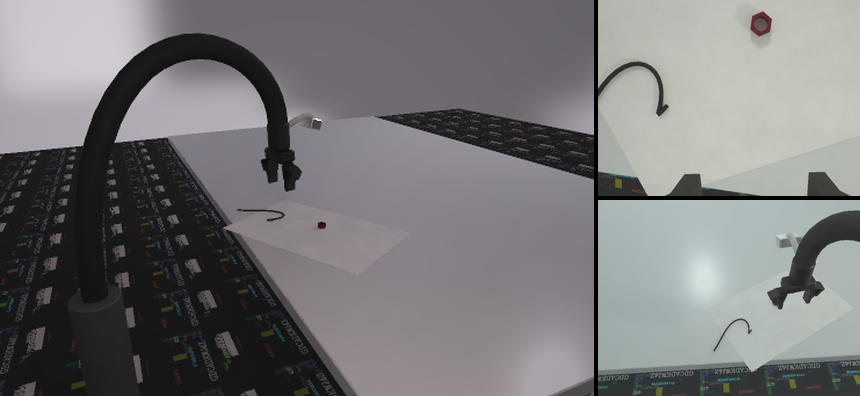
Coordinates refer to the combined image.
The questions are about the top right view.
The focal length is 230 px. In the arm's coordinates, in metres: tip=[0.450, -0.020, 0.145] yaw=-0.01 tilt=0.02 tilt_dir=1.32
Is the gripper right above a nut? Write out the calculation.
Nut: pixel (767, 20)
Going straight down, the gripper lands at: (752, 127)
Offset right in the picture ~ 0.016 m
Offset up in the picture ~ 0.111 m
Picture right, in the arm's axes = (cos(yaw), sin(yaw)) = (cos(-0.01), sin(-0.01)) = (1.000, -0.010)
Picture up, in the arm's axes = (-sin(yaw), cos(yaw)) = (0.010, 1.000)
Move = offset right * picture right + offset up * picture up = 0.016 * (1.000, -0.010) + 0.111 * (0.010, 1.000) = (0.017, 0.111) m
Target = tip + move = (0.450, -0.020) + (0.017, 0.111) = (0.467, 0.091) m
Length of the move = sqrt(0.017**2 + 0.111**2) = 0.112 m
Lined up (within 0.02 m)? 0.112 >= 0.02, so no
